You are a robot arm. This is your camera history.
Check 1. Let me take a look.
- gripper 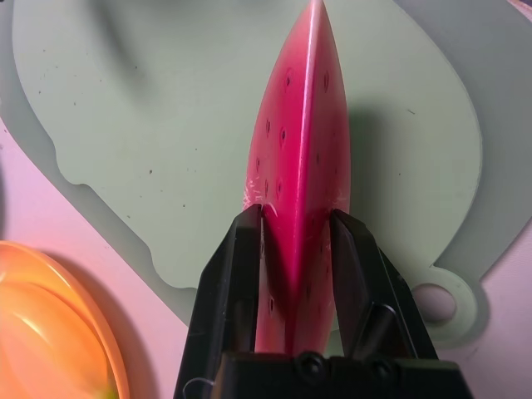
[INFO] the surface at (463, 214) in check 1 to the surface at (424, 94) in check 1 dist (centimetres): 5.5
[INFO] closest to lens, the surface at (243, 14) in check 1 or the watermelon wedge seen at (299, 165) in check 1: watermelon wedge seen at (299, 165) in check 1
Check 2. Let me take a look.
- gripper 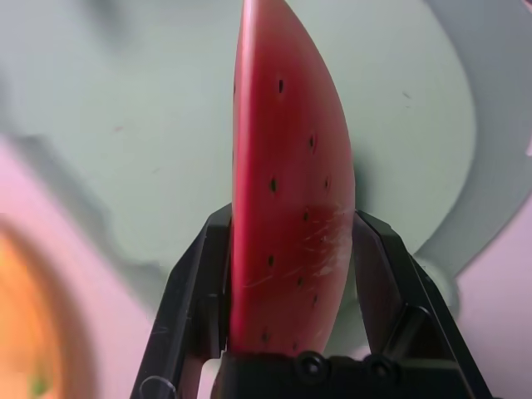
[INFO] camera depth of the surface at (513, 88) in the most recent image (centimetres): 12.8
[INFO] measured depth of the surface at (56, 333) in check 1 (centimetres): 22.6
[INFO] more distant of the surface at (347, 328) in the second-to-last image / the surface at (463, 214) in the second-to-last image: surface at (463, 214) in the second-to-last image
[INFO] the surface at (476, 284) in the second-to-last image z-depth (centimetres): 14.4
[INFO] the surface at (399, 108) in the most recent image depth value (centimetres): 14.2
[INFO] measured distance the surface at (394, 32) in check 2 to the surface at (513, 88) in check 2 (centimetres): 5.2
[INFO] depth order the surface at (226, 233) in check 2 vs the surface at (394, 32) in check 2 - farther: surface at (394, 32) in check 2
